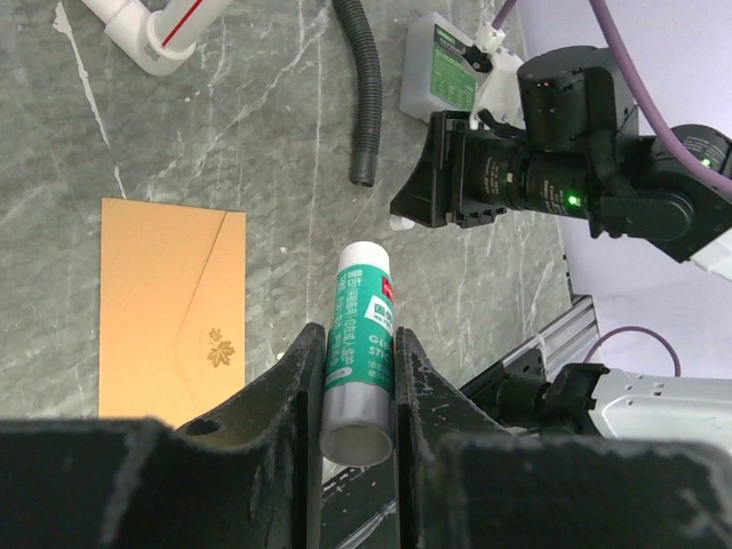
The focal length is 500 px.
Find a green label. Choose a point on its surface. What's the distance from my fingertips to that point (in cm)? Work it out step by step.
Where the fingertips would meet: pixel (366, 335), depth ≈ 14.9 cm
Green label: pixel (358, 342), depth ≈ 12.9 cm
Ahead = object depth − fingertip depth = 12.9 − 14.9 = -2.0 cm
Right of the fingertips ≈ -0.1 cm
Down from the fingertips ≈ -0.1 cm
Straight-line distance = √(ahead² + right² + down²) = √((-2.0)² + (-0.1)² + (-0.1)²) = 2.0 cm
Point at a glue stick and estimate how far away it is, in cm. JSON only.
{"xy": [358, 382], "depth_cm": 11.8}
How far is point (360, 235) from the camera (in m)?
0.510
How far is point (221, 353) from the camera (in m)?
0.404
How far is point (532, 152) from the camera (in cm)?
38.3
